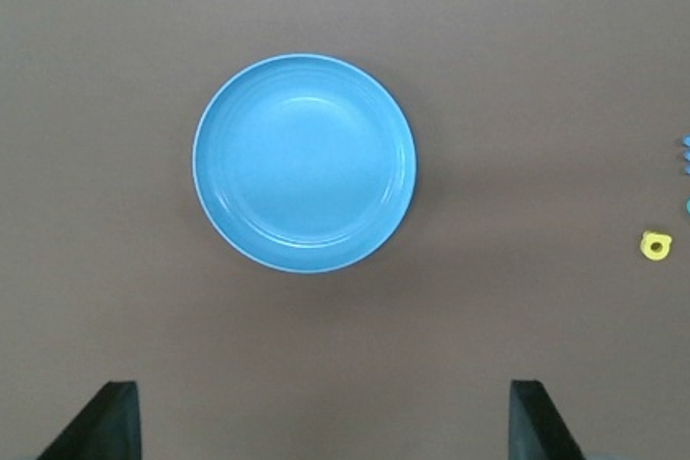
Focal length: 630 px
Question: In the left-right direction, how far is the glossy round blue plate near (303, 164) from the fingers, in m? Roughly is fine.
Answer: left by 0.05 m

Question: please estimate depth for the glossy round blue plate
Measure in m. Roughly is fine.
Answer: 0.57 m

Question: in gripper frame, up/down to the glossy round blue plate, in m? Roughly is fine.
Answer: up by 0.02 m

